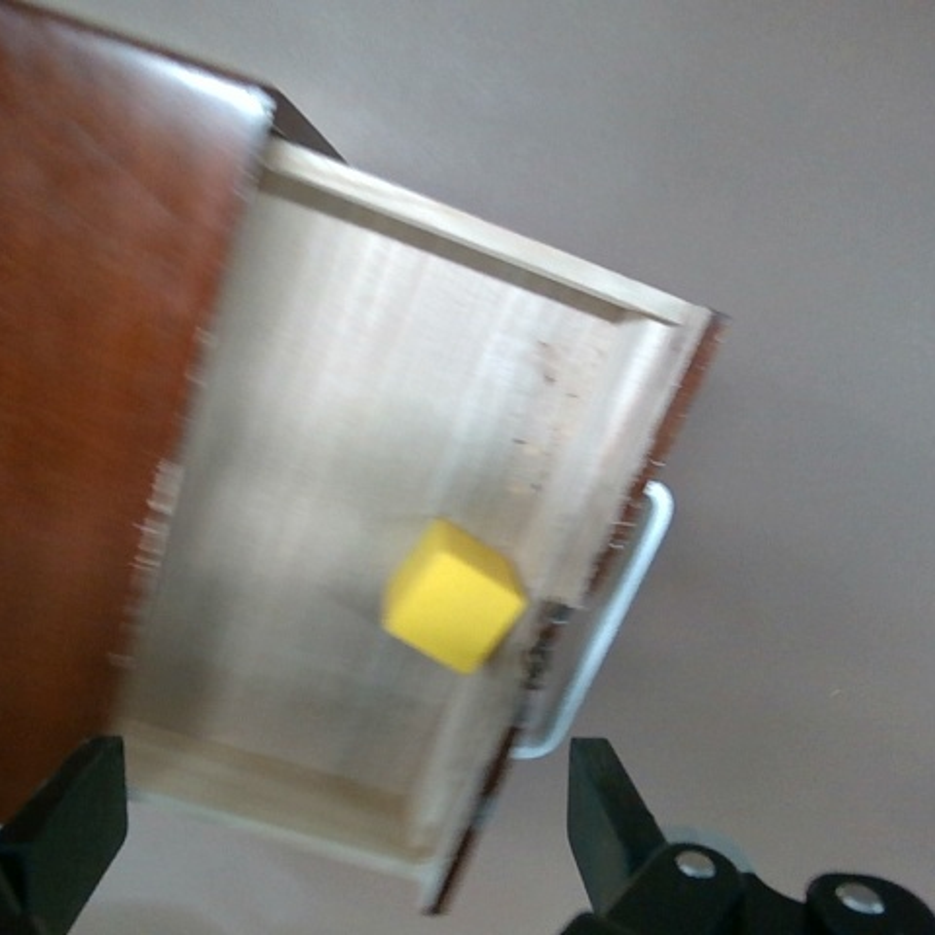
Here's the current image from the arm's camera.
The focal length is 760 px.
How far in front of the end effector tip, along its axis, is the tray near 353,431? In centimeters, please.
22.4
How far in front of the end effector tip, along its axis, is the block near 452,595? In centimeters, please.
19.0
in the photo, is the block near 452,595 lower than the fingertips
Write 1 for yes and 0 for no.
0
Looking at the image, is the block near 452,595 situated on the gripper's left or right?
right
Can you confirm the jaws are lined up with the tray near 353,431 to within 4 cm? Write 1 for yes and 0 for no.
0
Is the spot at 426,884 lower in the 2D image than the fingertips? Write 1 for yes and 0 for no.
1
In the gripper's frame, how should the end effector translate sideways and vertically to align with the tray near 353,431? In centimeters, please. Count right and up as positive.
[-1.1, 6.5]
